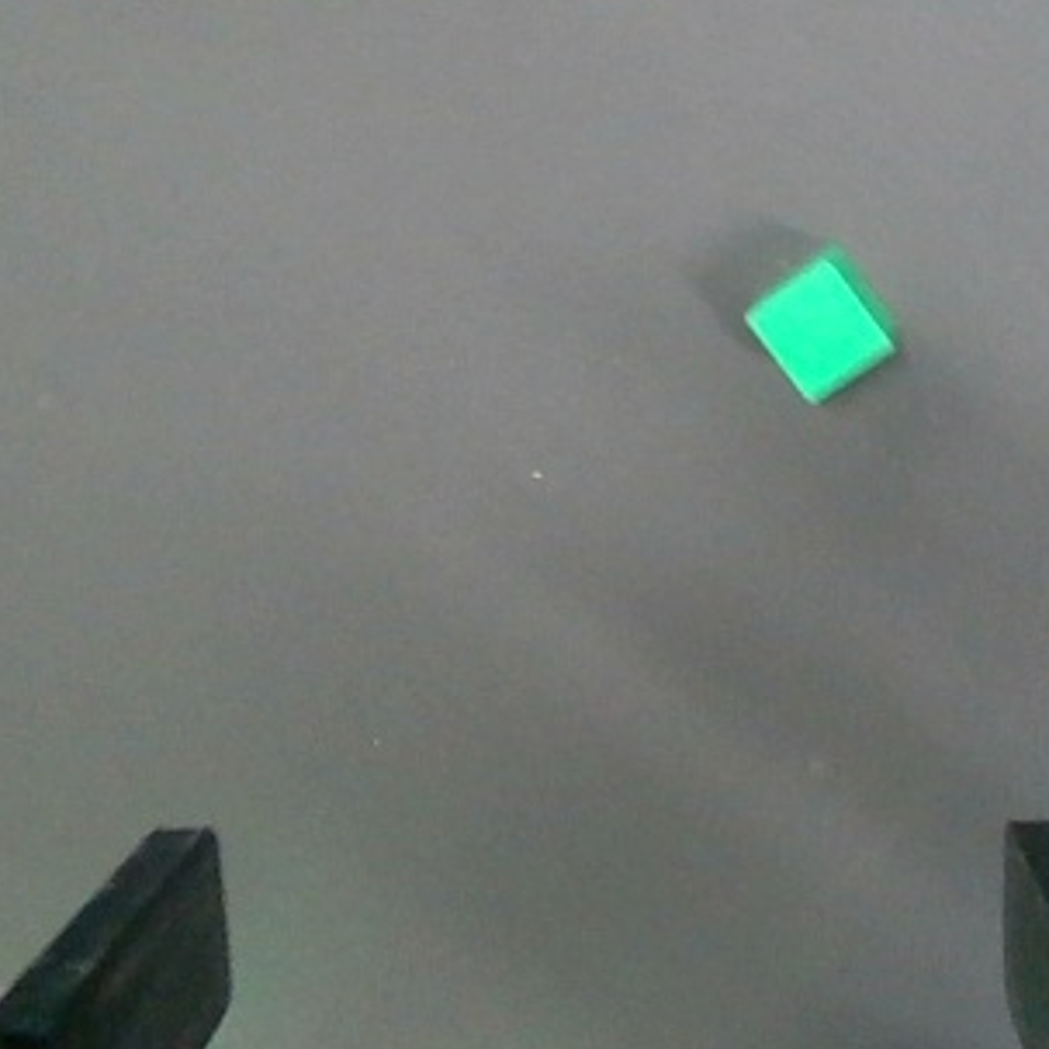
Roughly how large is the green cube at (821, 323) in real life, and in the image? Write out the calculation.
Actual size ≈ 4.2 cm
Opposite edges: (787, 277), (860, 374)
Apparent size = √((860 − 787)² + (374 − 277)²) = 121 px
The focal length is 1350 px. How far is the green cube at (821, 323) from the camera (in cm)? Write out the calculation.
Depth = focal length × actual size / apparent size = 1350 × 4.2 / 121 = 46.9 cm
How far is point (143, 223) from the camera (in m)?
0.515
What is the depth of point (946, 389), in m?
0.482
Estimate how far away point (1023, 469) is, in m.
0.485
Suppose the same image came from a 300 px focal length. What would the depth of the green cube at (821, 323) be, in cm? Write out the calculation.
Depth = focal length × actual size / apparent size = 300 × 4.2 / 121 = 10.4 cm
